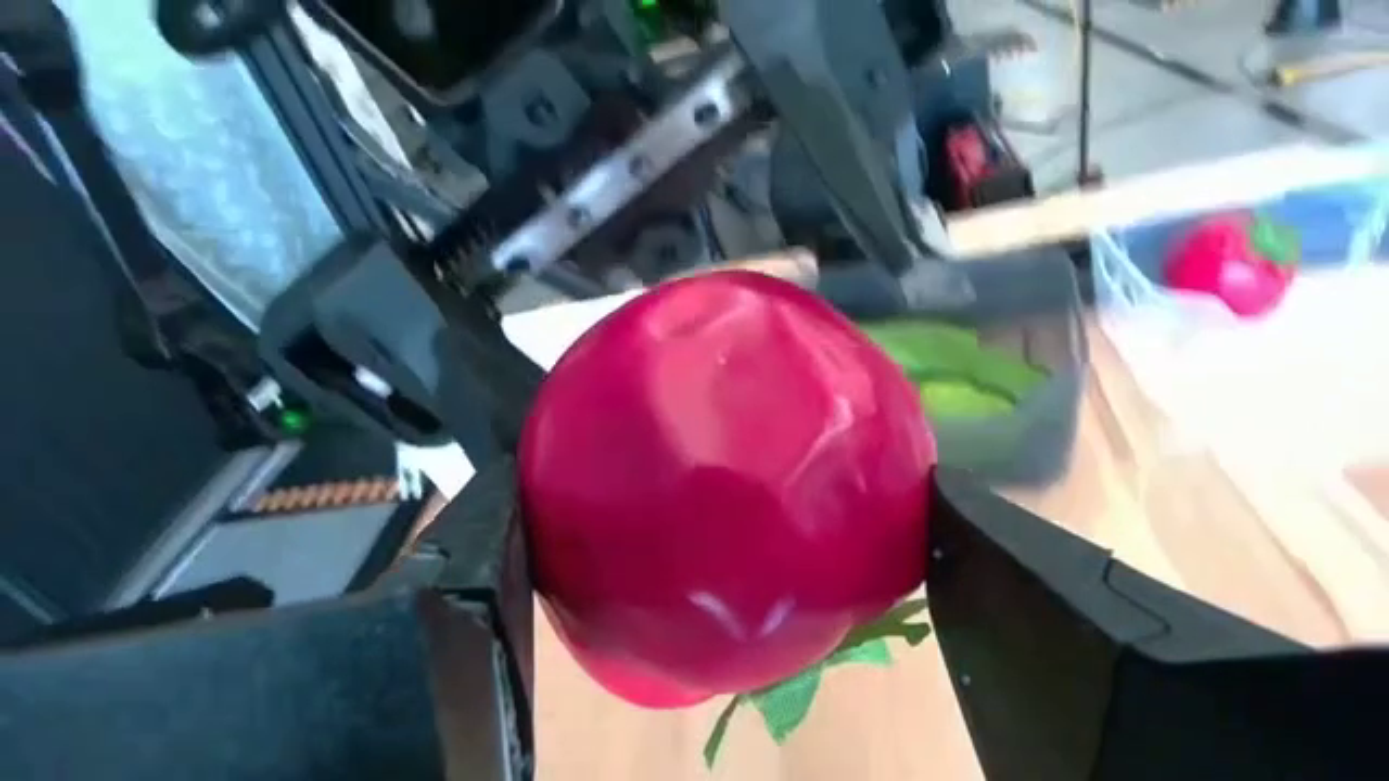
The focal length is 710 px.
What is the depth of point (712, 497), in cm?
8.5
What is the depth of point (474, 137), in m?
0.175
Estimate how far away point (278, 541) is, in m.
1.928
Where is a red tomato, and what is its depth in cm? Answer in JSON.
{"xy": [730, 445], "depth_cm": 8.6}
